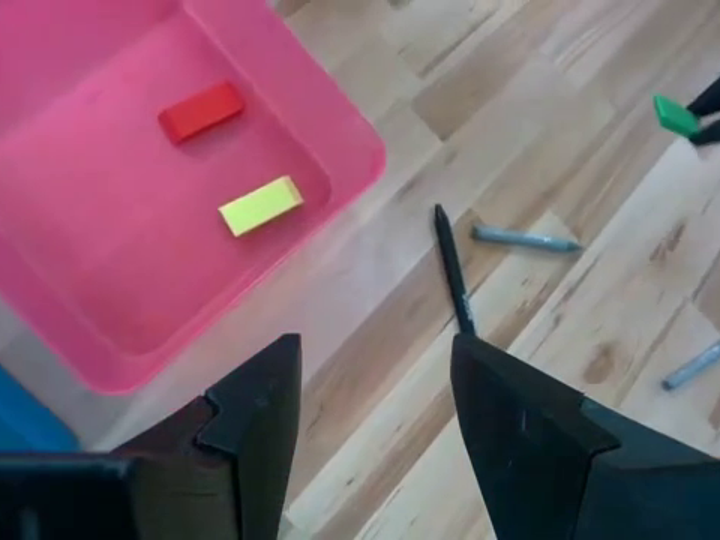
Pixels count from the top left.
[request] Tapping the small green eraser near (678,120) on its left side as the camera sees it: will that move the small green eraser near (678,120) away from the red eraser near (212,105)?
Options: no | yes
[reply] yes
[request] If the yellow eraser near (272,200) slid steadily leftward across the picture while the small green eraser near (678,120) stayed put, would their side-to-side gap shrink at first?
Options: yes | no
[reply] no
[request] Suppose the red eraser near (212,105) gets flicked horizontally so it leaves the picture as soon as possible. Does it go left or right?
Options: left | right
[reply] left
